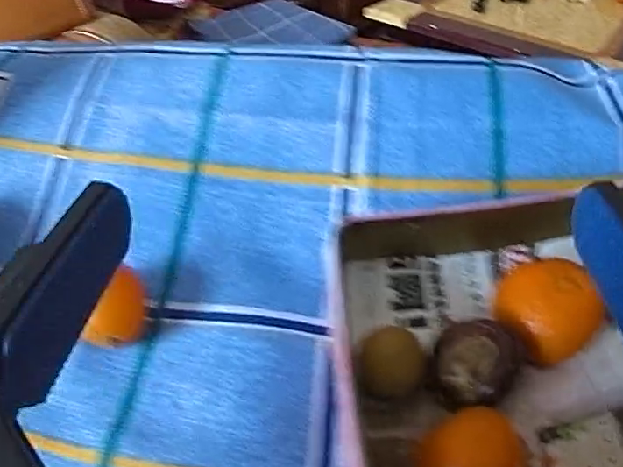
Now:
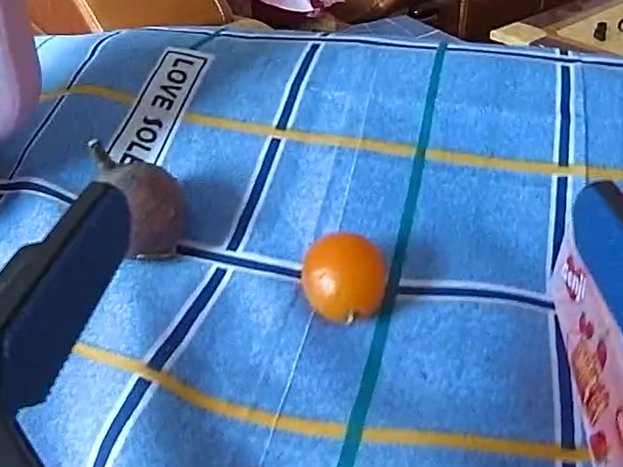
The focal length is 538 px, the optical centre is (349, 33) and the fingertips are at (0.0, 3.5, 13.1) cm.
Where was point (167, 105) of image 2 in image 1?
out of view
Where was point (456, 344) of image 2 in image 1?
[213, 374]
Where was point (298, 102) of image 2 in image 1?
[84, 120]
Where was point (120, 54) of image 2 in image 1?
out of view
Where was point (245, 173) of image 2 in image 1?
[34, 194]
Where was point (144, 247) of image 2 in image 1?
out of view
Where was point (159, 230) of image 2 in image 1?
out of view
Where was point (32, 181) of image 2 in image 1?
out of view
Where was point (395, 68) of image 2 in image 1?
[178, 79]
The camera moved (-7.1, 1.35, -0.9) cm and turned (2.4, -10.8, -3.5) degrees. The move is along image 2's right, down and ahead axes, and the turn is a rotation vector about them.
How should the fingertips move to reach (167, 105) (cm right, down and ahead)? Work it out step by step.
In image 1: out of view, so can't triangulate
Depth by eye ~ 31.0 cm
Right of the camera ~ -11.0 cm
Down from the camera ~ 4.4 cm
Offset = (right, down, depth) - fingertips = (-11.0, 4.4, 31.0) - (0.0, 3.5, 13.1) = (-11.0, 0.9, 17.9) cm
If I closed now, would that point be between the fingertips? no
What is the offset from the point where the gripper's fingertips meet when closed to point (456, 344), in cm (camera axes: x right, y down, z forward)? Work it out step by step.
In image 1: (213, 374)
Lens distortion: too large to triangulate
Depth by eye ~ 18.6 cm
Right of the camera ~ 4.3 cm
Down from the camera ~ 12.5 cm
Offset = (right, down, depth) - fingertips = (4.3, 12.5, 18.6) - (0.0, 3.5, 13.1) = (4.3, 9.0, 5.5) cm
If I closed now, would that point be between the fingertips? no
